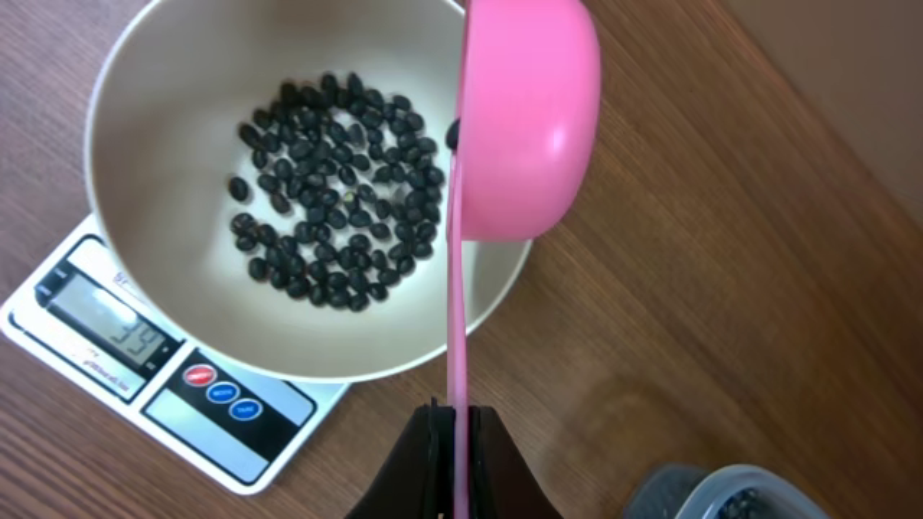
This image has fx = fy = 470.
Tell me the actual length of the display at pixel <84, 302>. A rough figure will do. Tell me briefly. In real life, the display at pixel <84, 302> is about 2 inches long.
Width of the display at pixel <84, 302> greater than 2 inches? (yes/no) no
